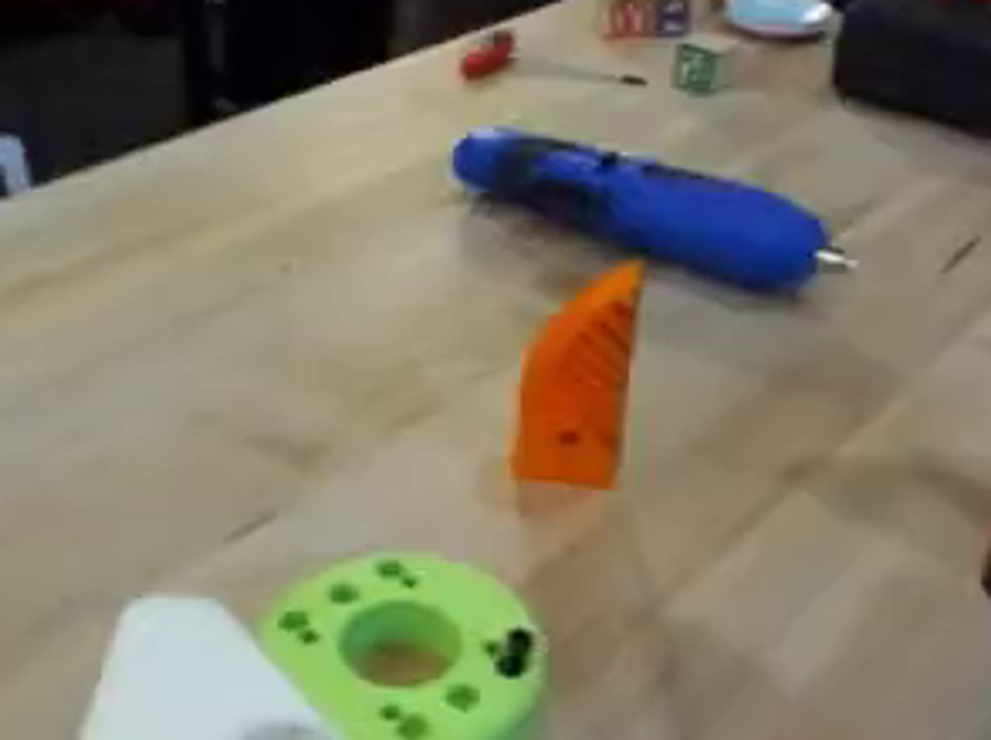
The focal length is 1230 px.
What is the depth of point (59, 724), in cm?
37.7
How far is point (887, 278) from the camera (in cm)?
62.2
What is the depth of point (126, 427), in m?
0.51
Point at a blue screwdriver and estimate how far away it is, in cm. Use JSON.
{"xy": [722, 228], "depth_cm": 59.2}
